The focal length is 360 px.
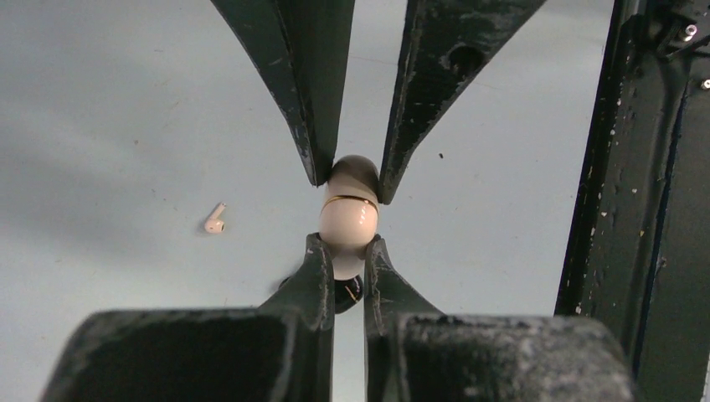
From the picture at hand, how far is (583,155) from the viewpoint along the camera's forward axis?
1.185 feet

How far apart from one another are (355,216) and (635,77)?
0.39m

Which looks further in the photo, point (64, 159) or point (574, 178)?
point (64, 159)

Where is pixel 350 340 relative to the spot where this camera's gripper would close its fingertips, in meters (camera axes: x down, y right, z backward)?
(0.115, -0.005, -0.196)

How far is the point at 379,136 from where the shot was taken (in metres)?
0.37

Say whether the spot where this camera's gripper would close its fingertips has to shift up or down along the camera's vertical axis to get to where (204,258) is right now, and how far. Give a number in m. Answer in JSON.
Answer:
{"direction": "down", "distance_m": 0.038}

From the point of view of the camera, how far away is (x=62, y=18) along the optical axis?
1.323 ft

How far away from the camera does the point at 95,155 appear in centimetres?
38.1

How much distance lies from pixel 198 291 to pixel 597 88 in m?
0.46

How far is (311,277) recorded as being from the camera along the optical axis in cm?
9.9

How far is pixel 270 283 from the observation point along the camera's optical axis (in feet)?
1.17

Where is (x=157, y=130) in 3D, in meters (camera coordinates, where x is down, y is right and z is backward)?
(-0.076, -0.213, -0.382)

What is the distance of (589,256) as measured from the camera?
13.57 inches

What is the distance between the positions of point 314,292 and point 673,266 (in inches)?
15.70

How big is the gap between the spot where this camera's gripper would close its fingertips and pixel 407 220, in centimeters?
21.5

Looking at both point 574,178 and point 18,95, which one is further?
point 18,95

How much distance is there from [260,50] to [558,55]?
38.8 centimetres

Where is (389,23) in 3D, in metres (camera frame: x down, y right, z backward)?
(-0.191, 0.034, -0.386)

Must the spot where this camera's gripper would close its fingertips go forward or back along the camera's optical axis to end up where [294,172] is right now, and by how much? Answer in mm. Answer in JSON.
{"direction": "forward", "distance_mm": 220}

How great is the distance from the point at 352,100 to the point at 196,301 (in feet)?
0.84

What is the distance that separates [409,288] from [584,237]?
332 millimetres

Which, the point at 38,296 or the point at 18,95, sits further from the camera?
the point at 18,95

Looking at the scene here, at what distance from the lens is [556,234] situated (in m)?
0.35

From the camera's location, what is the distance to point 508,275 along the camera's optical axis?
13.70 inches

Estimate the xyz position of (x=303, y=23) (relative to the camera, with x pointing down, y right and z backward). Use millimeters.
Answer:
(-44, -13, -88)
